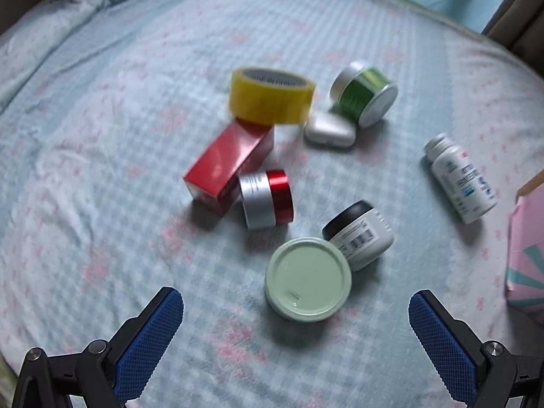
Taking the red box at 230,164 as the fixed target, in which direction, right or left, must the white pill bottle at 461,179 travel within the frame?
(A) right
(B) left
B
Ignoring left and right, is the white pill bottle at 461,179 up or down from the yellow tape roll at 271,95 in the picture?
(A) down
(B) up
A
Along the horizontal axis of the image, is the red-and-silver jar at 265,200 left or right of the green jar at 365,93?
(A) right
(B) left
B
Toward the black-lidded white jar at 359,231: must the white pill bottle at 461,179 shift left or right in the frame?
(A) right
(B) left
B
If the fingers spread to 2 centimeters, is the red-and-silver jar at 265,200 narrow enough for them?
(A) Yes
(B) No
B
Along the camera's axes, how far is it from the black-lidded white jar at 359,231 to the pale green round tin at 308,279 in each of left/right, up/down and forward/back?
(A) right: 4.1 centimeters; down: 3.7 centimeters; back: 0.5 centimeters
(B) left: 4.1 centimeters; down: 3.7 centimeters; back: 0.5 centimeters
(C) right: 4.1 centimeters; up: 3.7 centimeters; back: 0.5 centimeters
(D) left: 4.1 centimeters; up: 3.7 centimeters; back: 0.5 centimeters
B
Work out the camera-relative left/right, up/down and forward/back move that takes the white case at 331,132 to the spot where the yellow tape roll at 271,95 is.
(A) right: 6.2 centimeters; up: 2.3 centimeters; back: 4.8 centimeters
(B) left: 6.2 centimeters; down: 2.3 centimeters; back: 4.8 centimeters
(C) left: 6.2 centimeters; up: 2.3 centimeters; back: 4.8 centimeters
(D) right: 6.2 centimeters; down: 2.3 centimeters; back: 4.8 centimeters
C
